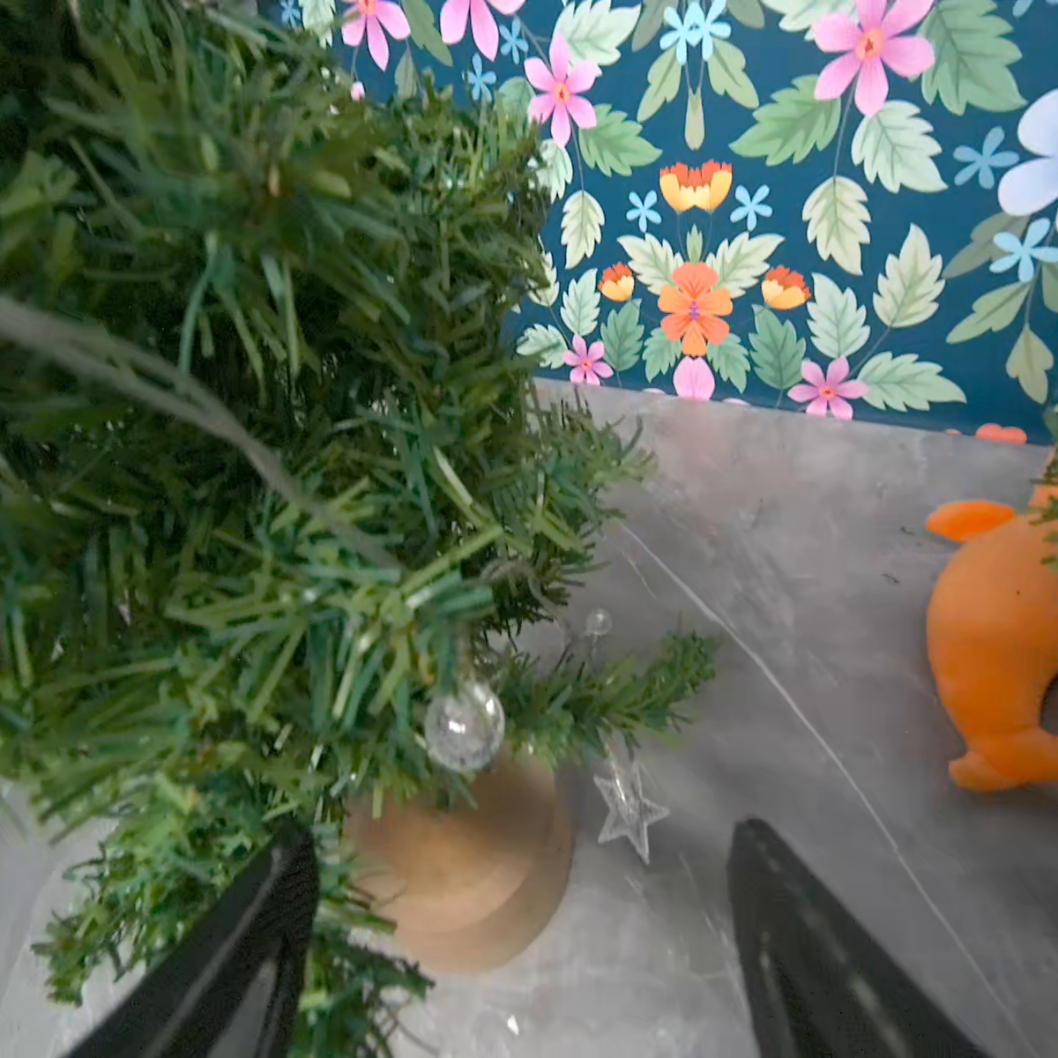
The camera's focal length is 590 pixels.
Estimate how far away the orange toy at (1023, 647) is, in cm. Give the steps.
Actual size ≈ 14.6 cm
Edge pixels: (998, 503), (1048, 781)
Size in pixels = √((1048 − 998)² + (781 − 503)²) = 282 px
Depth = focal length × actual size ÷ size in pixels = 590 × 14.6 ÷ 282 = 30.5 cm
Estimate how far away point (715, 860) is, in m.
0.29
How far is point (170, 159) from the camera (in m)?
0.09
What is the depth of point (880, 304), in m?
0.47
